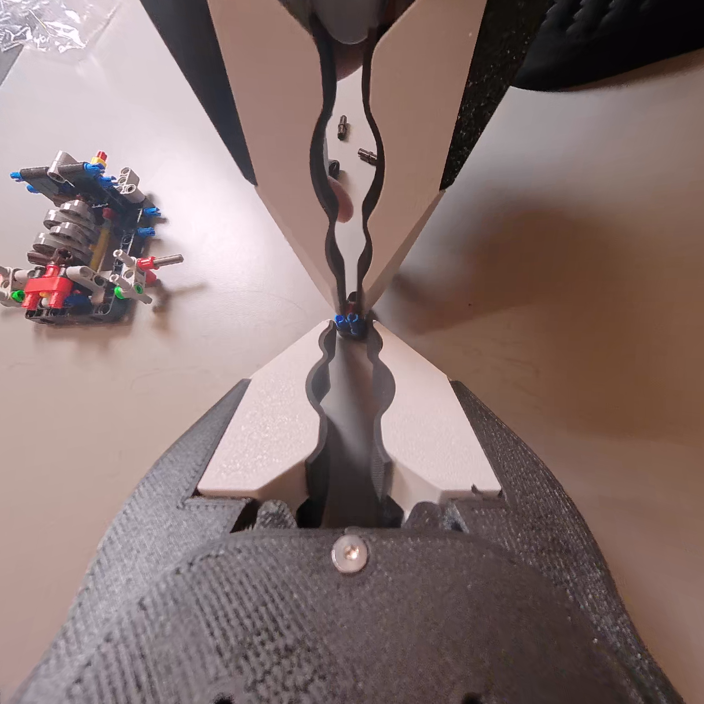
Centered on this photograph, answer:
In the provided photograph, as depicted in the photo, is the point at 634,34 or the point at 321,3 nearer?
the point at 321,3

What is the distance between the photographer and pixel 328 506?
134 millimetres

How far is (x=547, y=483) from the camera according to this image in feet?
0.216

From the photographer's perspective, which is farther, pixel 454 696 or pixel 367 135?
pixel 367 135

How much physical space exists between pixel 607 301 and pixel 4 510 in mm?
322

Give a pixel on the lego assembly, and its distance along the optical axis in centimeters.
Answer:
(81,244), 17.0 centimeters

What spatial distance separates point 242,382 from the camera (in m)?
0.094

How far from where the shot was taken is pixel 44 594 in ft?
0.449

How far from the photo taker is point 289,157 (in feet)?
0.292

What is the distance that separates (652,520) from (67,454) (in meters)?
0.274

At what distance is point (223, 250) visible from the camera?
18.4 cm

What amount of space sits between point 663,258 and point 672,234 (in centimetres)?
1.6

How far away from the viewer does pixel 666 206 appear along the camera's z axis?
15.7 centimetres

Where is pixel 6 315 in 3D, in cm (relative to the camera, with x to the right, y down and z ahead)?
(-22.0, -2.3, 18.8)

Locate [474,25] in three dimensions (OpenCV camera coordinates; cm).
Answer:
(2.9, -7.6, 6.9)

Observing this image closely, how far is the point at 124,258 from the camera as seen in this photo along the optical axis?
0.161m

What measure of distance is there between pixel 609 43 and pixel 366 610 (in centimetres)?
29.7

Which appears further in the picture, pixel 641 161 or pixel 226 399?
pixel 641 161
